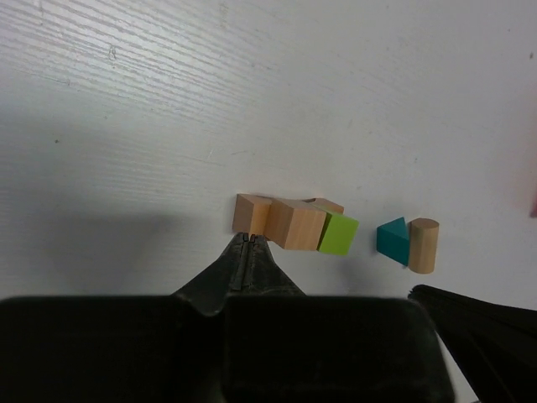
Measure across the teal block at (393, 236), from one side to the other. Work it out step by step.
True size ≈ 3.4 cm
Edges: (393, 221), (393, 259)
Size in pixels = 259 − 221 = 38 px
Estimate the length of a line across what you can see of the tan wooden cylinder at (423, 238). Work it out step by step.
True size ≈ 5.3 cm
Edges: (422, 273), (425, 218)
Size in pixels = √((425 − 422)² + (273 − 218)²) = 55 px
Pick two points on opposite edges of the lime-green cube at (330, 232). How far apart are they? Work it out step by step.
True size ≈ 2.6 cm
Edges: (324, 253), (337, 213)
Size in pixels = √((337 − 324)² + (253 − 213)²) = 42 px
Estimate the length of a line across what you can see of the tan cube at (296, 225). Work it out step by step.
True size ≈ 3.3 cm
Edges: (268, 218), (321, 231)
Size in pixels = √((321 − 268)² + (231 − 218)²) = 55 px
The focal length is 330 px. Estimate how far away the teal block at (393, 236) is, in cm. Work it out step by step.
Depth = focal length × true size / size in pixels = 330 × 3.4 / 38 = 29.5 cm
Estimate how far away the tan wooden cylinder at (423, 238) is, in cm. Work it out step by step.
Depth = focal length × true size / size in pixels = 330 × 5.3 / 55 = 31.8 cm
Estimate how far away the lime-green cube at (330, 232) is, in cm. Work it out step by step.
Depth = focal length × true size / size in pixels = 330 × 2.6 / 42 = 20.4 cm
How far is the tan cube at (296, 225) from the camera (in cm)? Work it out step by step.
Depth = focal length × true size / size in pixels = 330 × 3.3 / 55 = 19.8 cm
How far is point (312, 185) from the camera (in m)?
0.249
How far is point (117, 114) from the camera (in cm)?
17.2
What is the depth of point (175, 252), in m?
0.211
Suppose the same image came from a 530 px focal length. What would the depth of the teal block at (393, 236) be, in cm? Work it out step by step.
Depth = focal length × true size / size in pixels = 530 × 3.4 / 38 = 47.4 cm
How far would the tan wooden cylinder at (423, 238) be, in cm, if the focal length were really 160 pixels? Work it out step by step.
Depth = focal length × true size / size in pixels = 160 × 5.3 / 55 = 15.4 cm
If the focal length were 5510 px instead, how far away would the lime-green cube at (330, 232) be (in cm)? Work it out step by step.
Depth = focal length × true size / size in pixels = 5510 × 2.6 / 42 = 341.1 cm
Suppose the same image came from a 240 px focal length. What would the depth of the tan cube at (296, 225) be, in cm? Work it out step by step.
Depth = focal length × true size / size in pixels = 240 × 3.3 / 55 = 14.4 cm
